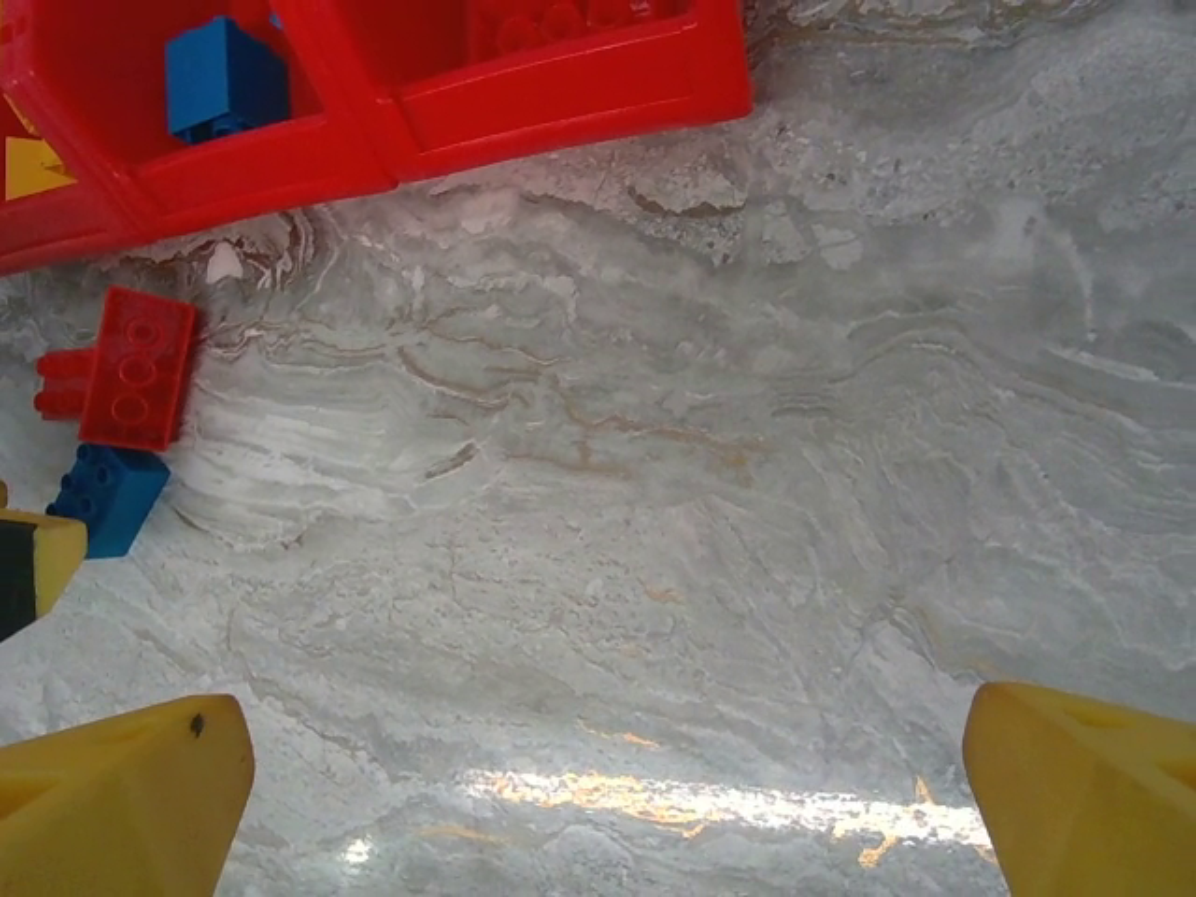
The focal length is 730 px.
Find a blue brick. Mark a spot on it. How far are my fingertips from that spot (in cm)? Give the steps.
Where the fingertips would meet: pixel (609, 725), depth ≈ 9.3 cm
Blue brick: pixel (109, 494), depth ≈ 30.7 cm
Forward = object depth - fingertip depth = 30.7 - 9.3 = 21.4 cm
Right of the fingertips ≈ -21.0 cm
Down from the fingertips ≈ -1.6 cm
Straight-line distance = √(forward² + right² + down²) = √(21.4² + (-21.0)² + (-1.6)²) = 30.0 cm
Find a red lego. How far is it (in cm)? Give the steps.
Position in the image: (122, 384)
Edges: (98, 444), (130, 290)
Size in the image = √((130 - 98)² + (444 - 290)²) = 157 px
True size ≈ 6.5 cm
Depth = focal length · true size / size in the image = 730 · 6.5 / 157 = 30.2 cm
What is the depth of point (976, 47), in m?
0.206
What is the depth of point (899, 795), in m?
0.202
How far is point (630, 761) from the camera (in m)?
0.233
